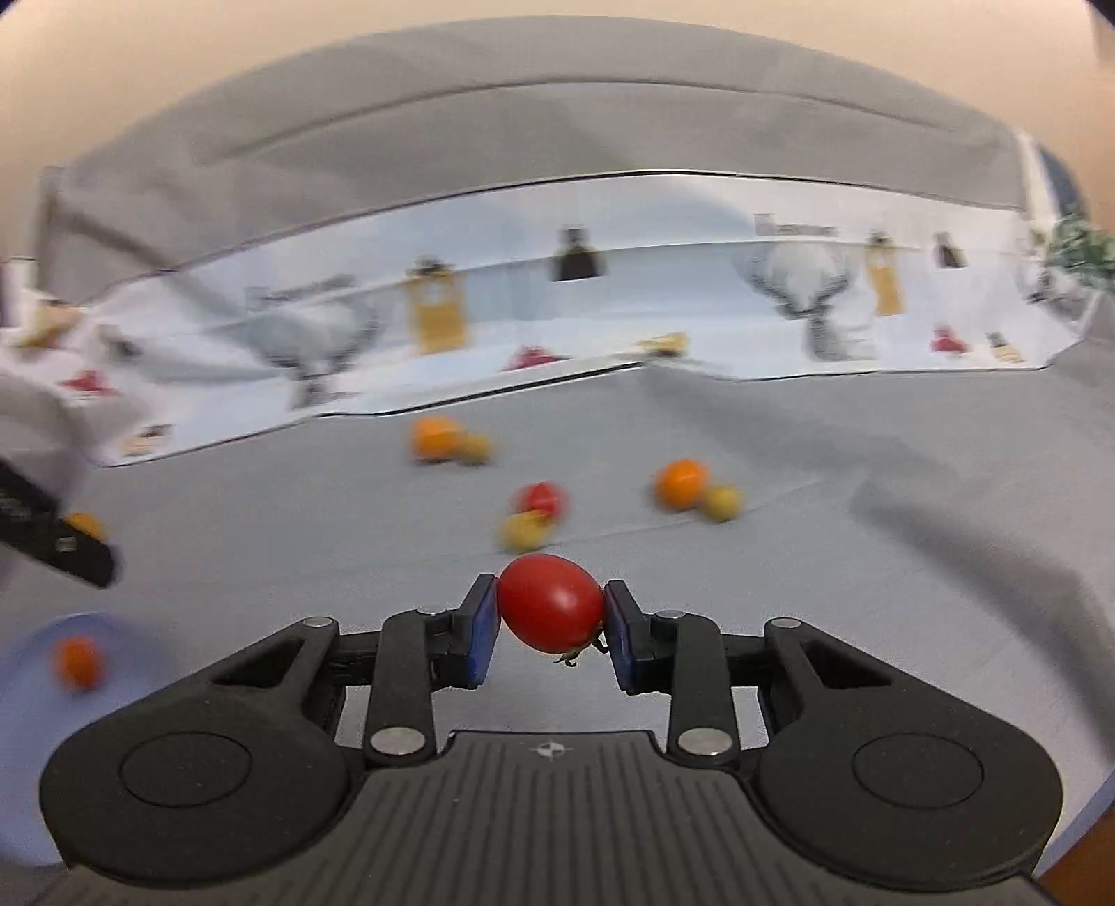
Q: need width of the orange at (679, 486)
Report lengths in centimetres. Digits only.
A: 3.5
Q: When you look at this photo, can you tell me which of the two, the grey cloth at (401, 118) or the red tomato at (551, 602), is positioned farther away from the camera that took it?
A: grey cloth
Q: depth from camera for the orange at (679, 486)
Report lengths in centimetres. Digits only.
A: 35.5
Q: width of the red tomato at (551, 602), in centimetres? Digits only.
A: 3.0
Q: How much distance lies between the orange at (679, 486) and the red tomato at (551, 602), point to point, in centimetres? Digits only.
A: 24.6
